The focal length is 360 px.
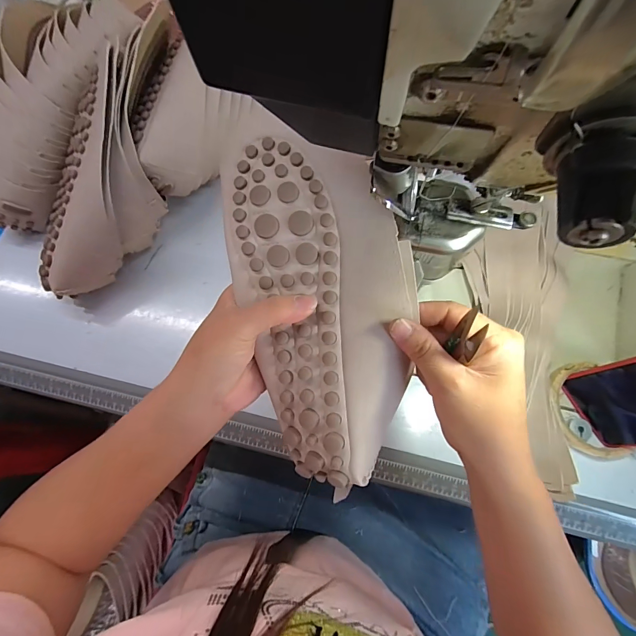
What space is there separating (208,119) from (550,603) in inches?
20.77

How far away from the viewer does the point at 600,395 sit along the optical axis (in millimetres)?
387

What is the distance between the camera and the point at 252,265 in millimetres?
245

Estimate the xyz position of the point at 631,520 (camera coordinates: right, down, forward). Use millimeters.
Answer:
(301, 195, 346)

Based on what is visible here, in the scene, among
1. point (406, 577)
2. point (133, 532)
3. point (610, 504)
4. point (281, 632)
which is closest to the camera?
point (281, 632)

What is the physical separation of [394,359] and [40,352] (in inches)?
16.25

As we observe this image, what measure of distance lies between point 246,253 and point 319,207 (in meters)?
0.060

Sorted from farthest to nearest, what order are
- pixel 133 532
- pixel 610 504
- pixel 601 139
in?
pixel 133 532 > pixel 610 504 > pixel 601 139

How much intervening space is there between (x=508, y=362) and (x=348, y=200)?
0.468 ft

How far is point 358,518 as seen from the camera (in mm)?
465

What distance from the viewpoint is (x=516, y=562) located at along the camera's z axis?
0.237 m

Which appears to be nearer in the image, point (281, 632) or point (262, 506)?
point (281, 632)

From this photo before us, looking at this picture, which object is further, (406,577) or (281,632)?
(406,577)

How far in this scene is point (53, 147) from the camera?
429mm

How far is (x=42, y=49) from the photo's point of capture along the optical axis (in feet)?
1.417

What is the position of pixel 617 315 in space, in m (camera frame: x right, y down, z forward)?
(0.328, -0.002, 0.394)

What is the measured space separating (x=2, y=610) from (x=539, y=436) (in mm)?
434

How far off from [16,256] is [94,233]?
0.191 meters

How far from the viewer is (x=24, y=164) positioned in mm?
413

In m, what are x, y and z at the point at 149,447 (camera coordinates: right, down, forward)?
(-0.119, 0.091, 0.253)

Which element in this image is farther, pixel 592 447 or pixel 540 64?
pixel 592 447

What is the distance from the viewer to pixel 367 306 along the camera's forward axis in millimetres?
231

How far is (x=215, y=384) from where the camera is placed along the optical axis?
0.232 meters
